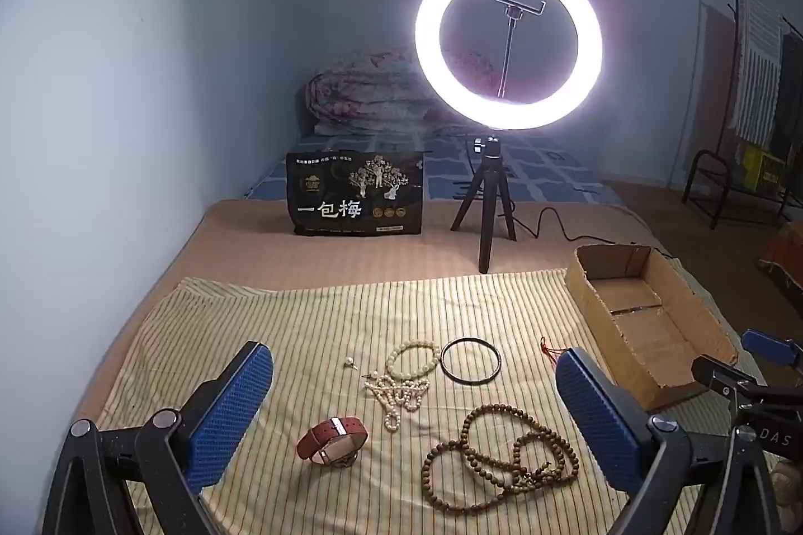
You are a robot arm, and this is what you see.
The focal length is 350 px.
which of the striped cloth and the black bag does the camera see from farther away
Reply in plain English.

The black bag, by depth.

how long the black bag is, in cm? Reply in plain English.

Probably 23.6 cm.

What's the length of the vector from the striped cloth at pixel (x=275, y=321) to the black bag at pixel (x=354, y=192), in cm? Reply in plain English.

Best guess: 25.8 cm.

